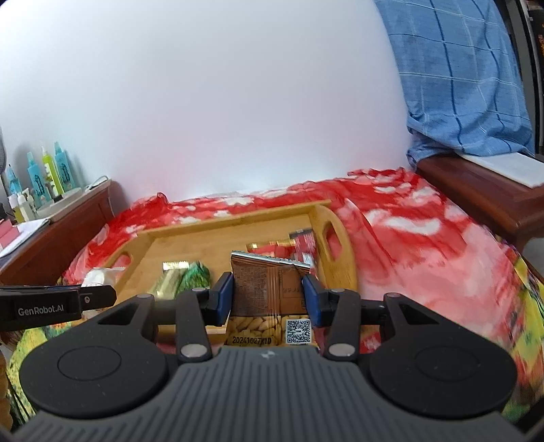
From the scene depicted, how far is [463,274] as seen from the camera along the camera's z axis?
23.8 centimetres

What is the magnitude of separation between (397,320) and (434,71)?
0.694 meters

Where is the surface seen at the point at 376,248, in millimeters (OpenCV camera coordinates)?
(140, 41, 309)

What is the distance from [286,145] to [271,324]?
60.7 cm

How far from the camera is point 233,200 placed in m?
0.610

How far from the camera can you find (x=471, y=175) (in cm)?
41.7

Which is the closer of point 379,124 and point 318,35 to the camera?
point 318,35

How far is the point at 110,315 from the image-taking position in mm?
70

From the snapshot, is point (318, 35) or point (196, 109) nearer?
point (318, 35)

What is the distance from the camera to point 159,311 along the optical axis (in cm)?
8.3

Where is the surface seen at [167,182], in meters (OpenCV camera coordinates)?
(-0.316, -0.105, 0.743)

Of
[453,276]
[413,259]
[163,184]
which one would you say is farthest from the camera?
[163,184]

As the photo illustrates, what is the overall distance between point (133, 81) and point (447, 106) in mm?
896

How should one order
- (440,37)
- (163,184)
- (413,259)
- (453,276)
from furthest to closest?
1. (163,184)
2. (440,37)
3. (413,259)
4. (453,276)

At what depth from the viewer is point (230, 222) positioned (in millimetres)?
441

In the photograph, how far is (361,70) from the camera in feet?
1.849

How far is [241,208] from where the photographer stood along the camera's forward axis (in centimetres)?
54.7

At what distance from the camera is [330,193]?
1.756 ft

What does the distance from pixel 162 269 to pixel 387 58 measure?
0.728 metres

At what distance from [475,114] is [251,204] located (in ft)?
2.125

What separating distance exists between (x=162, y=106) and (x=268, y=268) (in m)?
0.683

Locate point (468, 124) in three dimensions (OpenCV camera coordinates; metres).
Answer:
(0.518, -0.239, 0.476)

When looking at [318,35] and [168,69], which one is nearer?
[318,35]
